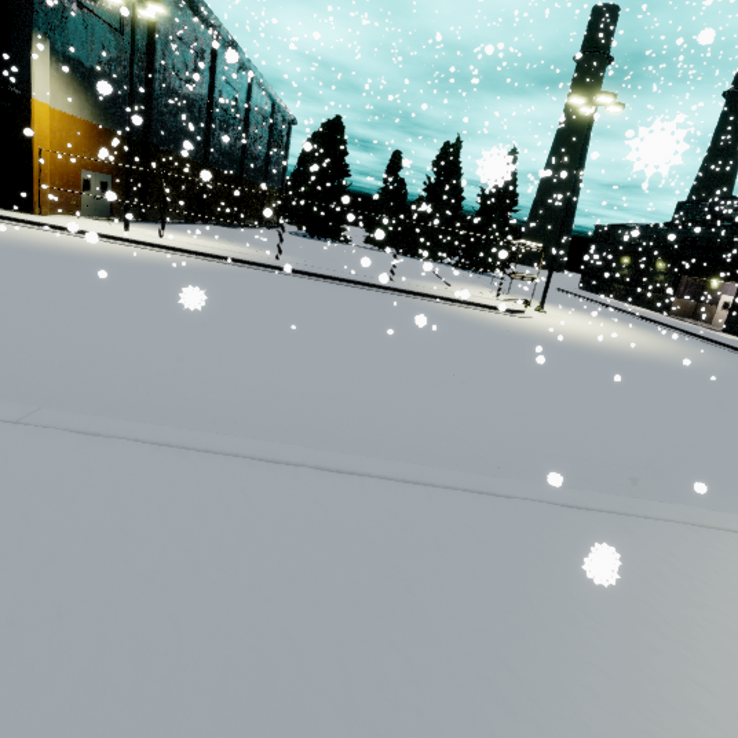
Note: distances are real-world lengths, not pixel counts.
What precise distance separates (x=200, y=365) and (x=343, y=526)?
181 inches

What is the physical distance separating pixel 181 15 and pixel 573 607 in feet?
134

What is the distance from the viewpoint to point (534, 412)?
25.5 feet

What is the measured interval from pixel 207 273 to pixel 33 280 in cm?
570

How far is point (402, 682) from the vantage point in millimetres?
2511

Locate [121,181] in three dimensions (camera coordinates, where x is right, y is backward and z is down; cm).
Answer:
(-1529, -2787, -1180)

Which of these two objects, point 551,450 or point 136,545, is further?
point 551,450

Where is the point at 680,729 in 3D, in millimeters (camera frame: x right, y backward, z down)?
(1748, -2474, 2002)

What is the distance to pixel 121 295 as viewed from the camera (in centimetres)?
1073

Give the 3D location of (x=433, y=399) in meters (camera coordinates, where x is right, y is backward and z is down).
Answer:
(1.11, -7.50, 0.51)

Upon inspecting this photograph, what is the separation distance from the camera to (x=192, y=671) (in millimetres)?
2423

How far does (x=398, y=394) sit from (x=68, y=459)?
4.69 metres

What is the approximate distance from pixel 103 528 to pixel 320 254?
2979cm

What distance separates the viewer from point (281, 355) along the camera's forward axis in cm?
840

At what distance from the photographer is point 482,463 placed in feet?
18.4

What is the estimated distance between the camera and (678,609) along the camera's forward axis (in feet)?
10.9

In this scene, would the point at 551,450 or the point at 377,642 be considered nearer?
the point at 377,642

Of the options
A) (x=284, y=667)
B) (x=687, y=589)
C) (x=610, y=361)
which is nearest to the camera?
(x=284, y=667)

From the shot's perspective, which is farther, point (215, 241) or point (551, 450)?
point (215, 241)

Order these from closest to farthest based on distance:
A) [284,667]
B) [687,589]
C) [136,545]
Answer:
[284,667] < [136,545] < [687,589]

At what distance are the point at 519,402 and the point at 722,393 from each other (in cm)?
804

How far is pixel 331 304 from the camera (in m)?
14.2

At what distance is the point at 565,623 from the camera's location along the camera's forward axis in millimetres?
3047
